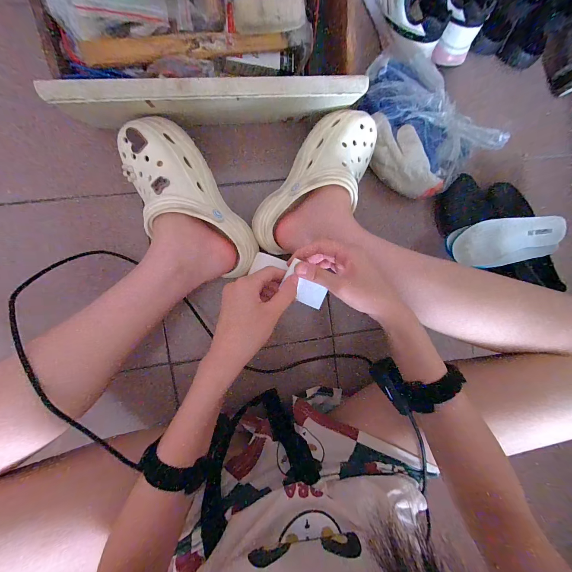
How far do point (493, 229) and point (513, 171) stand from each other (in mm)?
382

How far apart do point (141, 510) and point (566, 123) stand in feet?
3.397

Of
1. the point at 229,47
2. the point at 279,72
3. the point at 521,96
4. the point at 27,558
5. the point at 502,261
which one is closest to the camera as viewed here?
the point at 27,558

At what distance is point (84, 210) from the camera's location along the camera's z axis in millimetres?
549

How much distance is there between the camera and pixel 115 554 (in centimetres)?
23.7

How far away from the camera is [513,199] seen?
0.527 metres

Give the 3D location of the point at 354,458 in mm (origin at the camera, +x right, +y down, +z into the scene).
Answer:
(97, 244, 381)

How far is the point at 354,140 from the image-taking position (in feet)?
1.352

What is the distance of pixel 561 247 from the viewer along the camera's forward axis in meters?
0.696

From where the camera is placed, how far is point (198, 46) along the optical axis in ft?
1.163

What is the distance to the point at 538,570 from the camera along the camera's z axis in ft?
0.748

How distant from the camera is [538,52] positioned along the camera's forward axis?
572 millimetres

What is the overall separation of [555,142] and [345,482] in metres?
0.869

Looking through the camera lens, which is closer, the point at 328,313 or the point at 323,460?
the point at 323,460

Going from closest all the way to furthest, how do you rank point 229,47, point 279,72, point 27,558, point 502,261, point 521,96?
1. point 27,558
2. point 229,47
3. point 279,72
4. point 502,261
5. point 521,96

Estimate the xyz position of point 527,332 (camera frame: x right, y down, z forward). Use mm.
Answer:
(304, 58, 339)

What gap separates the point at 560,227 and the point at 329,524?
634mm

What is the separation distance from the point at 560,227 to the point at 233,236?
0.607 meters

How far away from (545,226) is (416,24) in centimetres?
42.7

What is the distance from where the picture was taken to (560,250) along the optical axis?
0.708 meters

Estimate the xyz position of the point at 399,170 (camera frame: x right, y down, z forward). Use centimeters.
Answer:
(19.3, -19.5, 45.7)

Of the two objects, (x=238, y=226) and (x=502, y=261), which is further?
(x=502, y=261)

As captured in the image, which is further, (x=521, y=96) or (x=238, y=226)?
(x=521, y=96)
